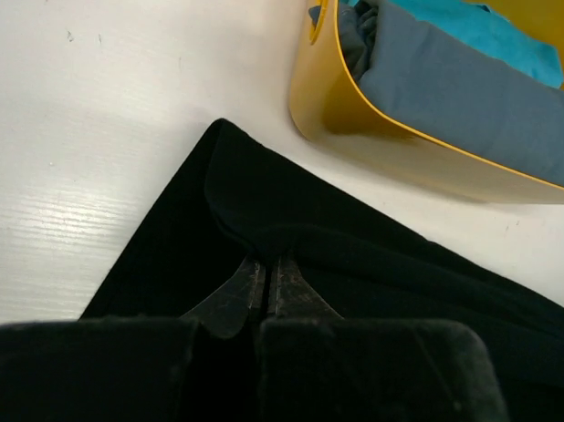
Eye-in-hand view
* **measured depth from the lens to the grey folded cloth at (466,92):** 24 cm
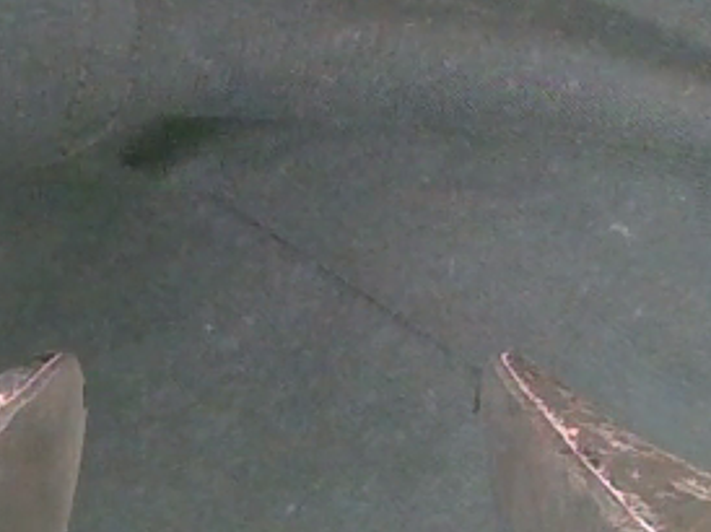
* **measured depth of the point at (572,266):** 23 cm
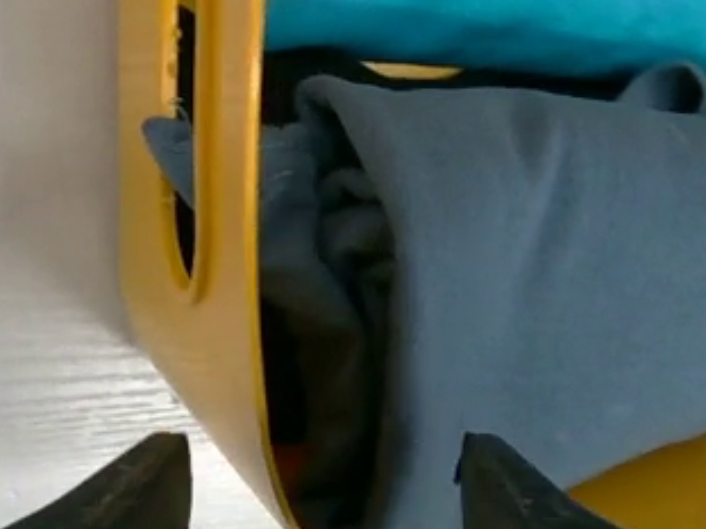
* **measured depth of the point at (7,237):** 22 cm
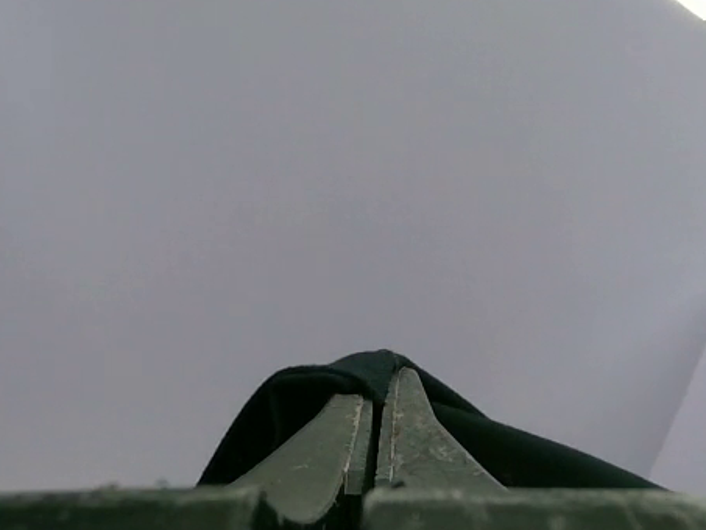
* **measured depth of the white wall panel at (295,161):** 76 cm
